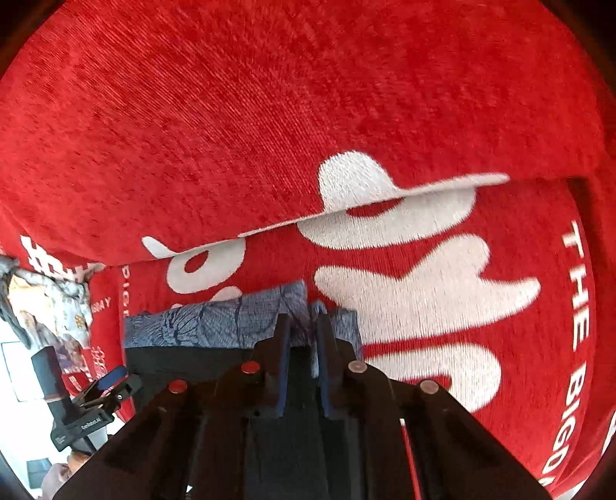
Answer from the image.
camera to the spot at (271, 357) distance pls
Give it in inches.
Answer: 3.3 in
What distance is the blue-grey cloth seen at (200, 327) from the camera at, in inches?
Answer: 5.6 in
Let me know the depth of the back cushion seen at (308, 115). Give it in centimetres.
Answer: 9.7 cm
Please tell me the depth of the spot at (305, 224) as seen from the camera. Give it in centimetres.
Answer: 18.8 cm
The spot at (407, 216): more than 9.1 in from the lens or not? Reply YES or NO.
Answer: NO
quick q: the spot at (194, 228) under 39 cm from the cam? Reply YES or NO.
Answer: YES
